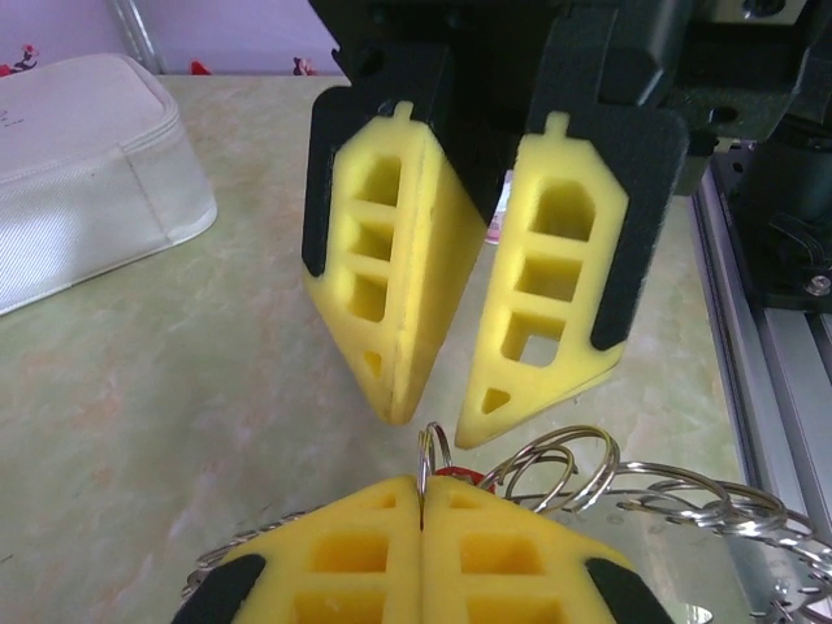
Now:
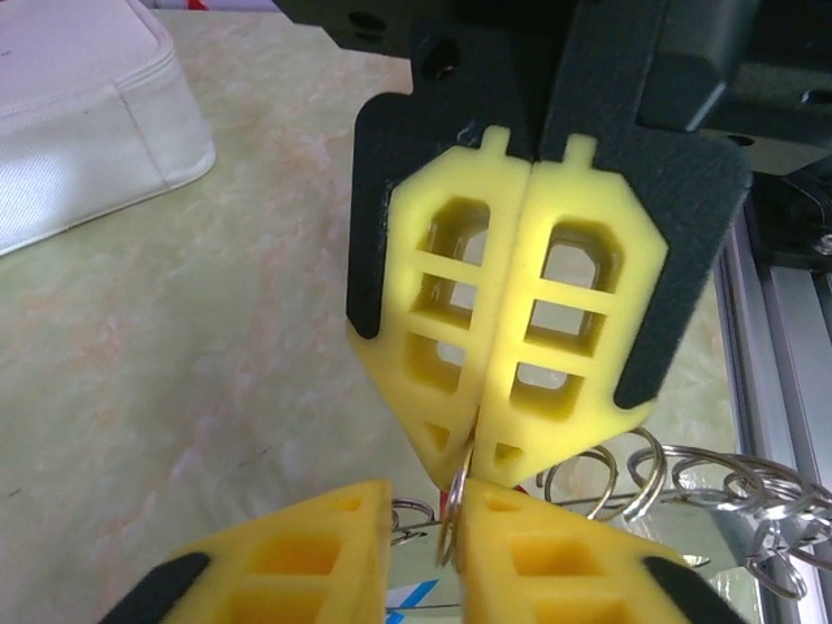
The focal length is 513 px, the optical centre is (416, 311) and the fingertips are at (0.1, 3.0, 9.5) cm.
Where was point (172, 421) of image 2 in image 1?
[171, 479]
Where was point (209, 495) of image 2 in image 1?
[208, 556]
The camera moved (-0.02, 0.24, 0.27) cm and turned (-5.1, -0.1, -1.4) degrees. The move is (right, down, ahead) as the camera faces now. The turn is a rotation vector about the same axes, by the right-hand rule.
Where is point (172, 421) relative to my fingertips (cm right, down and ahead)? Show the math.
In image 1: (171, 479)
Lens distortion: small
With the camera's turn undone = (171, 479) rotated by (5.1, 0.1, 1.4) degrees = (175, 424)
Disparity in x = 175 - 172 = 3 px, too small to triangulate
Depth by eye: about 26.6 cm
Right of the camera: about -12.8 cm
Down from the camera: about 5.8 cm
Offset = (right, down, depth) - fingertips = (-12.8, 5.8, 26.6) - (0.1, 3.0, 9.5) = (-12.9, 2.8, 17.1) cm
Between the fingers? no
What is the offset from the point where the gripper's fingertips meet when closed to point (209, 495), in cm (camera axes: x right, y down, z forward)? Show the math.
In image 1: (208, 556)
Lens distortion: small
With the camera's turn undone = (208, 556) rotated by (5.1, 0.1, 1.4) degrees = (211, 497)
Disparity in x = 211 - 209 = 2 px, too small to triangulate
Depth by eye: about 23.8 cm
Right of the camera = (x - centre x) * depth / focal length = (209 - 416) * 23.8 / 513 = -9.6 cm
Down from the camera = (y - centre y) * depth / focal length = (495 - 311) * 23.8 / 513 = 8.5 cm
Offset = (right, down, depth) - fingertips = (-9.6, 8.5, 23.8) - (0.1, 3.0, 9.5) = (-9.7, 5.5, 14.3) cm
Between the fingers? no
